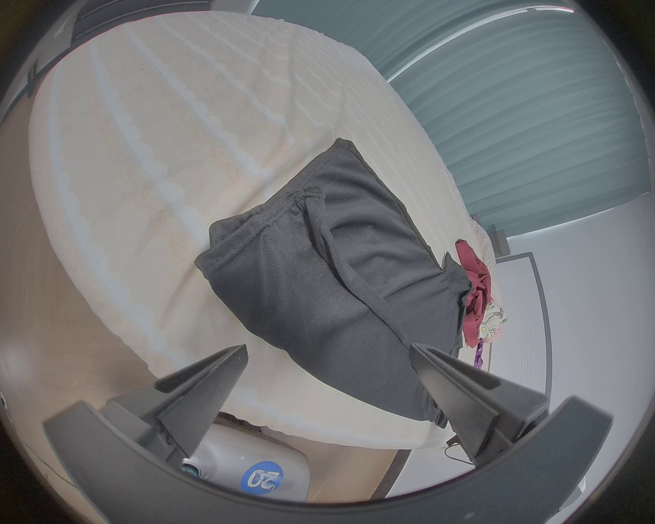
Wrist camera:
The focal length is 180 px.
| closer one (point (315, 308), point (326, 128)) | point (315, 308) |
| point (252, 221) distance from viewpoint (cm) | 13.5 |
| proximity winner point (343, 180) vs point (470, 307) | point (343, 180) |
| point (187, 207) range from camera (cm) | 11.4 |
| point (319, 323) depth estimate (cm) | 15.8 |
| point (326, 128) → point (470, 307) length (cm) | 67.5 |
